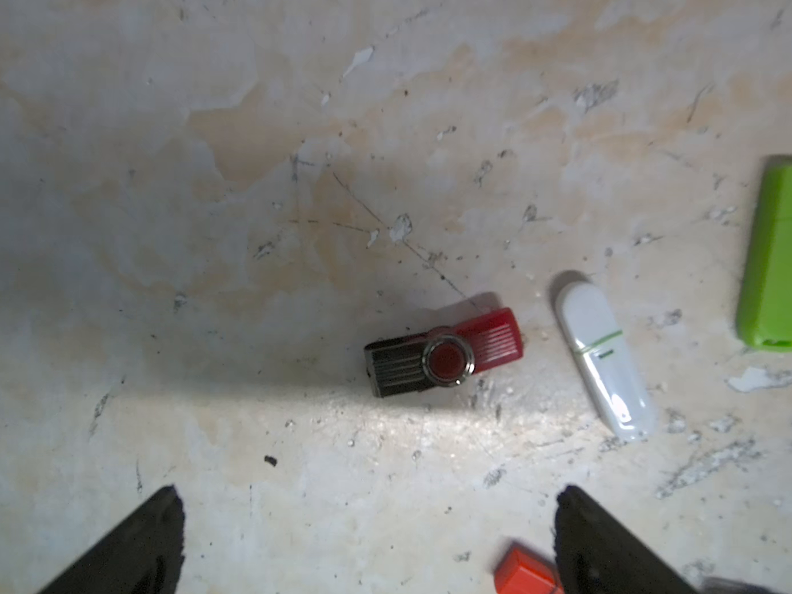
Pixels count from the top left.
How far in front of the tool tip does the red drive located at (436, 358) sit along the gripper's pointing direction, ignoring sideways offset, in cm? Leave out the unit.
4.7
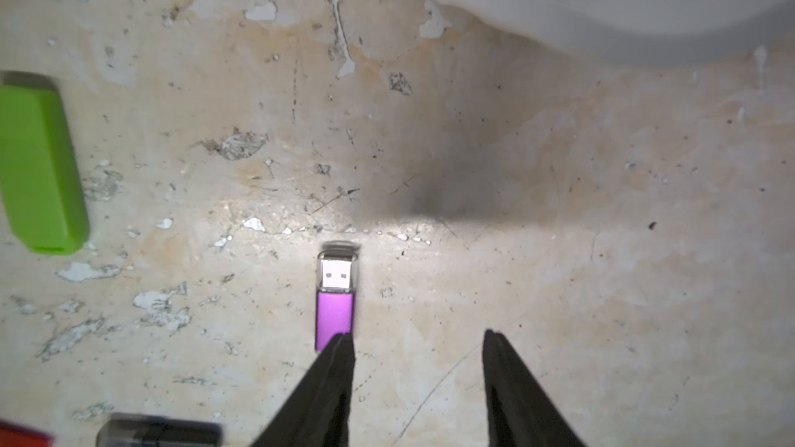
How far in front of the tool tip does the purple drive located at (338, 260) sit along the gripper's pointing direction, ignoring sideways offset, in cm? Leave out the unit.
3.7
